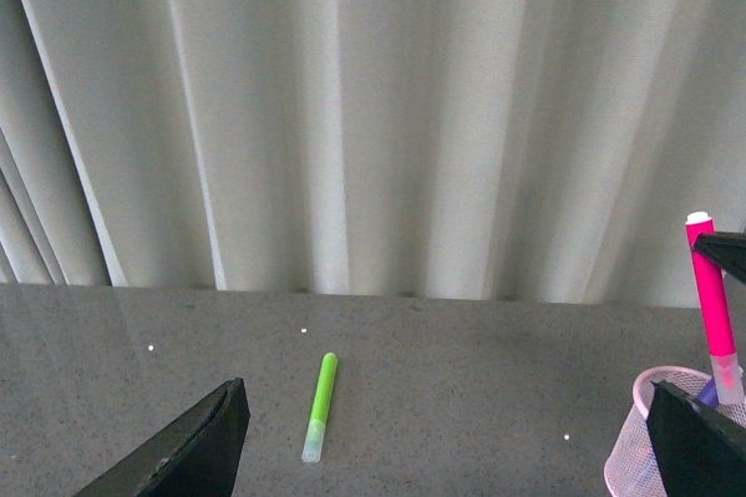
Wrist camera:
To line up with the pink pen, the gripper must shift right.
Only counting the approach direction, the pink pen is forward of the fingertip plane by 0.142 m.
